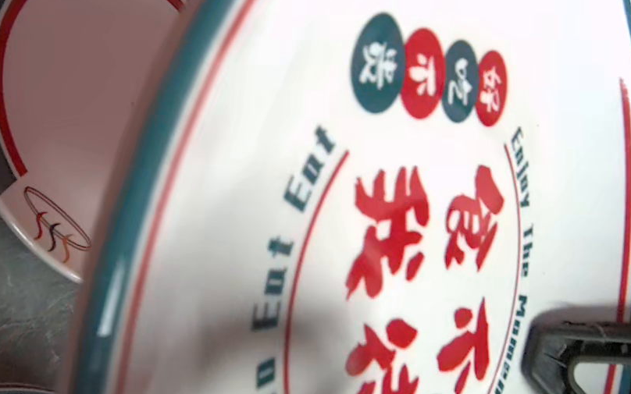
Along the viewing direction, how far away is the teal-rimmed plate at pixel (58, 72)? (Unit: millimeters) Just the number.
251
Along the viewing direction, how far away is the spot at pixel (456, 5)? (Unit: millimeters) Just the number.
111
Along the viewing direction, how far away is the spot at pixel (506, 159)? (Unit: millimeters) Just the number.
140
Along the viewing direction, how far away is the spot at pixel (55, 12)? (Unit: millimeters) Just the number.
252
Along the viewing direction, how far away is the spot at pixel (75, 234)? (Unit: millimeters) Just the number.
246
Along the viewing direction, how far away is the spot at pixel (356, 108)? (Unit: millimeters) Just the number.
89
